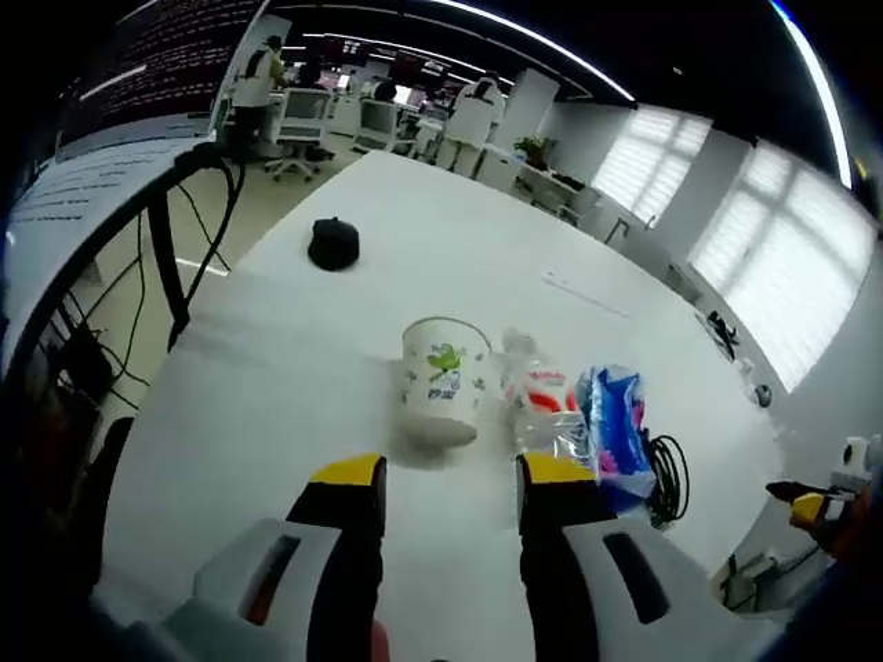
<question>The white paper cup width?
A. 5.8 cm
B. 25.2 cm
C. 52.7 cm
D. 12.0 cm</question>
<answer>A.</answer>
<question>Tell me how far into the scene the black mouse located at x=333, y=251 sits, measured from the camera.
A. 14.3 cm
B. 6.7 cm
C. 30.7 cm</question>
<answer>C.</answer>
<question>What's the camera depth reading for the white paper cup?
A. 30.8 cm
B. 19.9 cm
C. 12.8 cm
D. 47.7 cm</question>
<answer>B.</answer>
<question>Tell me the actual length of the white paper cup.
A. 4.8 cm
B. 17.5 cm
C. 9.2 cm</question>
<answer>C.</answer>
